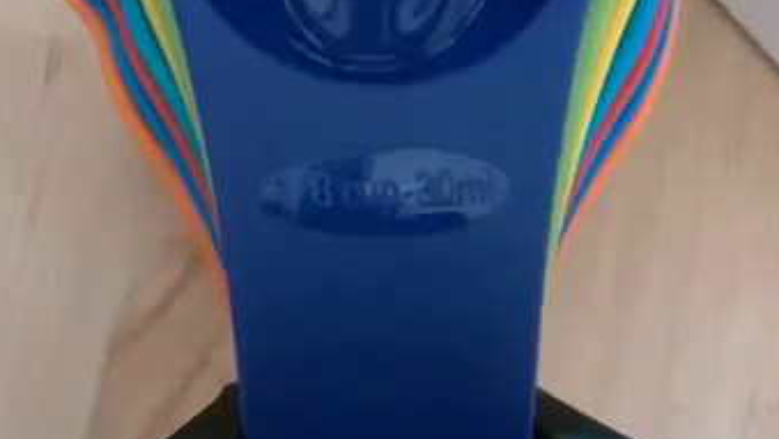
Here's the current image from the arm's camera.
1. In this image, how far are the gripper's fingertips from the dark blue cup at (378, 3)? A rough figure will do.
6 cm
